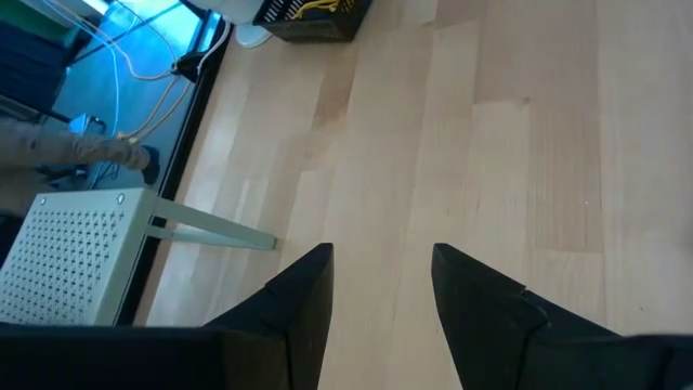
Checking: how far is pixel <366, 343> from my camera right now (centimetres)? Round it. 29 centimetres
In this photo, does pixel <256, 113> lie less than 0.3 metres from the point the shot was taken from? No
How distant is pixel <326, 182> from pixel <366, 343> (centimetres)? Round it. 17 centimetres
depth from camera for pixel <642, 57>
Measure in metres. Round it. 0.26 metres
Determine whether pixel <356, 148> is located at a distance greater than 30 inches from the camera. No
